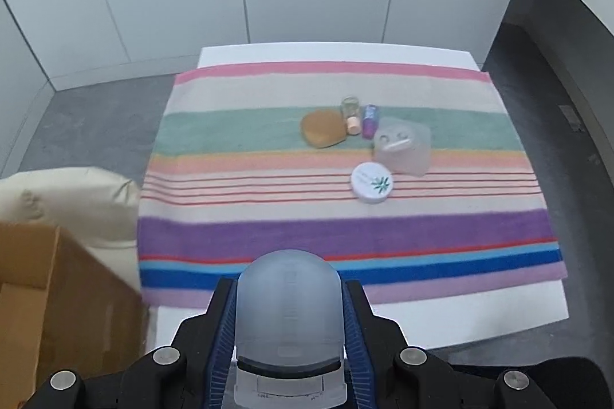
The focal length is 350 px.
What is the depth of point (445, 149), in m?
0.495
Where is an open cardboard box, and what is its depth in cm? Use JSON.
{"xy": [2, 318], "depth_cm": 40.0}
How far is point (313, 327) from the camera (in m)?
0.109
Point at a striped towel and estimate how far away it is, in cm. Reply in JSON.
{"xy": [346, 226], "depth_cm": 43.7}
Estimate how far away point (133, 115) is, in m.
1.163
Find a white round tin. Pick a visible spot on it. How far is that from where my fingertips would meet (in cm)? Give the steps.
Where the fingertips would meet: pixel (285, 292), depth ≈ 13.1 cm
White round tin: pixel (371, 183), depth ≈ 44.7 cm
Forward = object depth − fingertip depth = 44.7 − 13.1 = 31.6 cm
Right of the fingertips ≈ 11.1 cm
Down from the fingertips ≈ -5.8 cm
Distance = √(forward² + right² + down²) = √(31.6² + 11.1² + (-5.8)²) = 34.0 cm
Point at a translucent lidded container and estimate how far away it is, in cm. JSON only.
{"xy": [400, 147], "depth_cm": 44.8}
